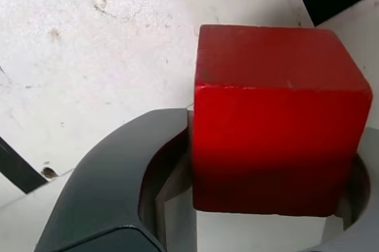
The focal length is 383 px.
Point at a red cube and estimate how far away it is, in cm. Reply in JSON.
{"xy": [278, 112], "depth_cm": 8.6}
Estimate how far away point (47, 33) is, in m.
0.177
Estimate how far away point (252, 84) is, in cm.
8.4
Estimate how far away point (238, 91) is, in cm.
8.4
